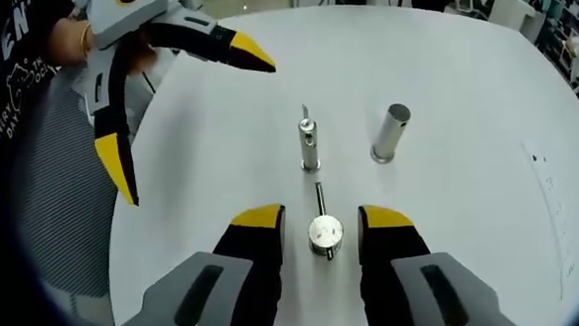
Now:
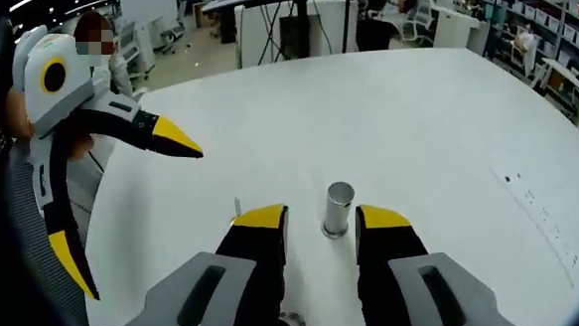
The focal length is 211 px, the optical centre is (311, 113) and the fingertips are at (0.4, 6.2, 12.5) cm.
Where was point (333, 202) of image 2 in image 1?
[391, 121]
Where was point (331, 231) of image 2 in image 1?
[379, 155]
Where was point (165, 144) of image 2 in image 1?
[240, 57]
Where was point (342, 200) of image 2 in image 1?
[400, 118]
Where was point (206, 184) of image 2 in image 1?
[264, 101]
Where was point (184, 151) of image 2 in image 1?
[257, 65]
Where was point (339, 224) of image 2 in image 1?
[389, 147]
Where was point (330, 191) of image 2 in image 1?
[390, 110]
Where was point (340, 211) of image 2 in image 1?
[395, 131]
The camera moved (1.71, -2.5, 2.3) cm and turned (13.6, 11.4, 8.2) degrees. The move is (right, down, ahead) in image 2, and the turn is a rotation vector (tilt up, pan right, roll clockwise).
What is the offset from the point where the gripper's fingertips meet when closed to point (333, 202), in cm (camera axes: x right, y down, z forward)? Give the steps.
Match in image 1: (391, 121)
Lens distortion: too large to triangulate
Estimated depth ≈ 13.7 cm
Right of the camera ≈ 1.5 cm
Down from the camera ≈ 6.2 cm
Offset = (right, down, depth) - fingertips = (1.5, 6.2, 13.7) - (0.4, 6.2, 12.5) = (1.1, 0.0, 1.2) cm
Would closing now pinch that exact spot? maybe
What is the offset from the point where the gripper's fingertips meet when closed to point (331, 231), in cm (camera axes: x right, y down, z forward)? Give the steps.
Match in image 1: (379, 155)
Lens distortion: too large to triangulate
Estimated depth ≈ 16.6 cm
Right of the camera ≈ 1.8 cm
Down from the camera ≈ 10.4 cm
Offset = (right, down, depth) - fingertips = (1.8, 10.4, 16.6) - (0.4, 6.2, 12.5) = (1.4, 4.2, 4.1) cm
Would closing now pinch that exact spot? no
